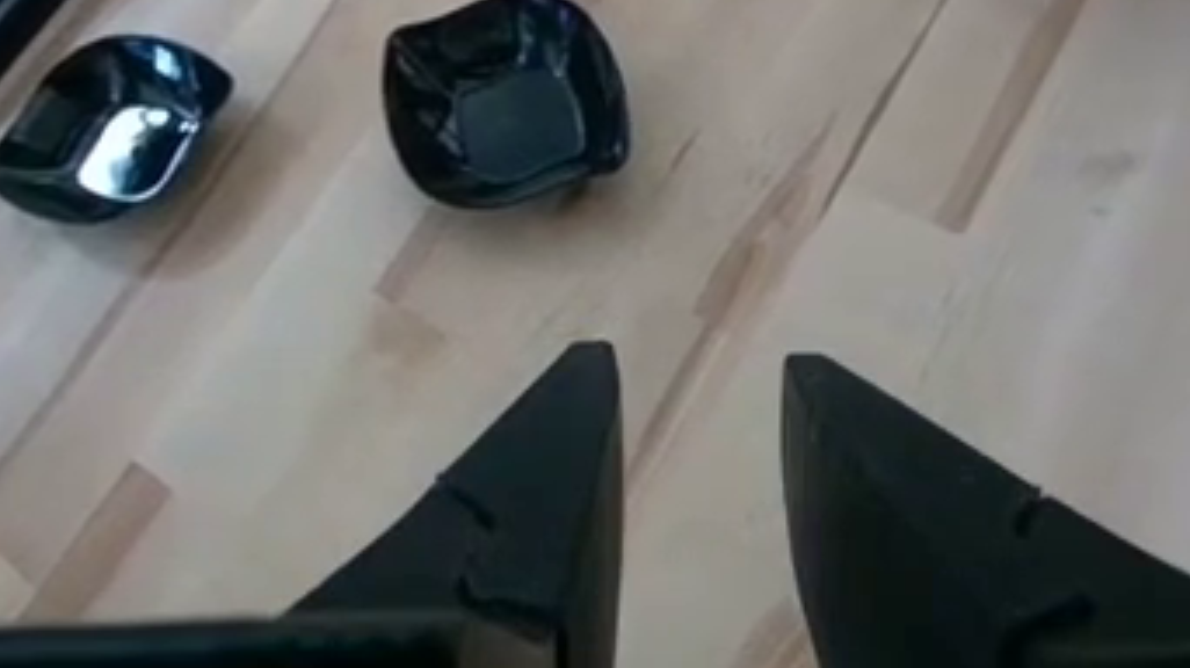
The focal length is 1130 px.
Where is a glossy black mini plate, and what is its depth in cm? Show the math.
Position in the image: (502, 74)
Edges: (390, 133), (616, 65)
Size in the image = sqrt((616 - 390)^2 + (133 - 65)^2) = 236 px
Physical size ≈ 8.6 cm
Distance from the camera = focal length * physical size / size in the image = 1130 * 8.6 / 236 = 41.2 cm
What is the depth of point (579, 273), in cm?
39.5
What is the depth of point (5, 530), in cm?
40.5
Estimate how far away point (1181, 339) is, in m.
0.34
